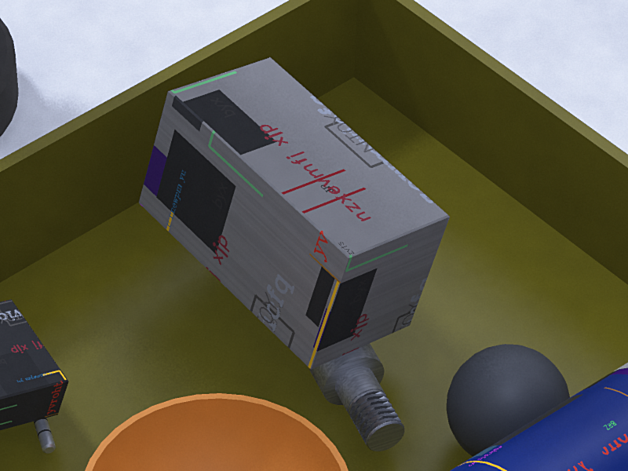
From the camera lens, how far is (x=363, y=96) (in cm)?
131.4

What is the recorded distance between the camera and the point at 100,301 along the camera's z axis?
3.949ft

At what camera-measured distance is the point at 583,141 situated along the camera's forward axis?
1.19 metres

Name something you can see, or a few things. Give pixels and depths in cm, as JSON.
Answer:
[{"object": "ball", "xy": [501, 394], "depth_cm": 109.9}, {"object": "bolt", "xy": [361, 396], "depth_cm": 113.3}]

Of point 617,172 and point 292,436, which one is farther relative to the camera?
point 617,172

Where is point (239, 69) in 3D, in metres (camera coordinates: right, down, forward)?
(-0.035, -0.079, 1.169)

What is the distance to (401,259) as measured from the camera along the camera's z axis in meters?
1.12

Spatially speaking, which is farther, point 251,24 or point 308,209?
point 251,24

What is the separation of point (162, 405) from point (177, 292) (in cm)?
11.6

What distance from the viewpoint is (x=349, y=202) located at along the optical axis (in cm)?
111.1

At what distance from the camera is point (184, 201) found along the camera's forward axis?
1.16m

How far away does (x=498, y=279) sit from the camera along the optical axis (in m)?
1.22

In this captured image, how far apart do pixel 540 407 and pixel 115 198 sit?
262 mm

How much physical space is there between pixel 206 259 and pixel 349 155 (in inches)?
3.36

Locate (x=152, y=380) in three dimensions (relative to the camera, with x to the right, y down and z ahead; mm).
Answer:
(-77, 69, 1169)

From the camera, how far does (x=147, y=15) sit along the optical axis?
1360 mm

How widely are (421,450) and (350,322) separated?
7.2 centimetres

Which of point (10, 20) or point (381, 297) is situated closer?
point (381, 297)
